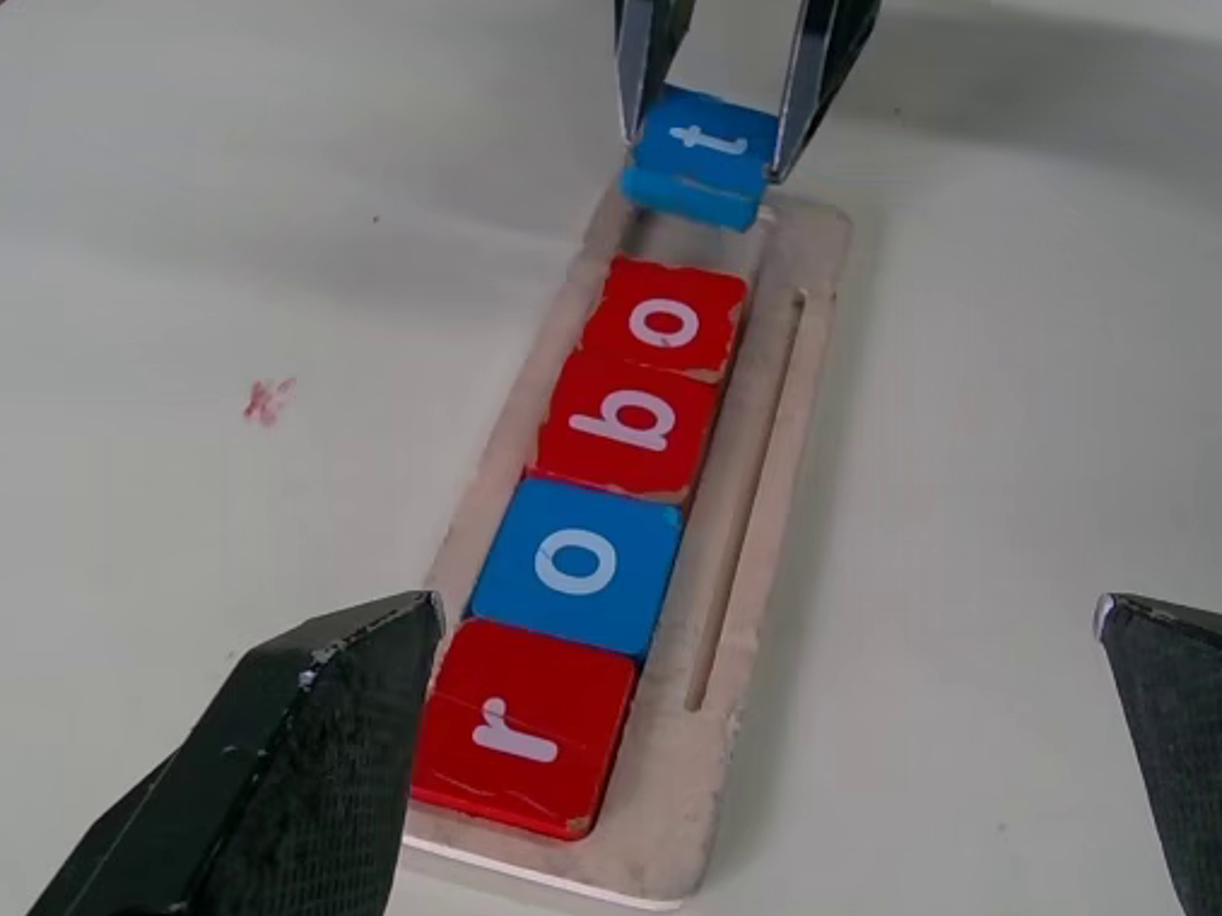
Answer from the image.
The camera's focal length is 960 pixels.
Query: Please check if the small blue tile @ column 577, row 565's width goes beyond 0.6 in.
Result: Yes.
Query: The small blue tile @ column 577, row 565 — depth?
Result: 6.5 in.
